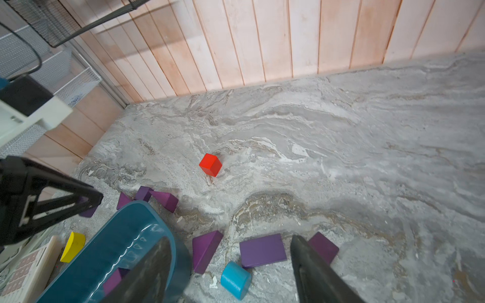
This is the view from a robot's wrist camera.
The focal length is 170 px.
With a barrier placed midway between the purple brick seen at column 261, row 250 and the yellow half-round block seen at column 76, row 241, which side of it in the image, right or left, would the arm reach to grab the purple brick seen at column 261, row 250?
right

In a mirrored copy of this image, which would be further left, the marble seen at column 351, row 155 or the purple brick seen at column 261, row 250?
the marble

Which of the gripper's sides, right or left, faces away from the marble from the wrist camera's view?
left

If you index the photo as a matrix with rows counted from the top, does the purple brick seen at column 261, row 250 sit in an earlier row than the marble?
no

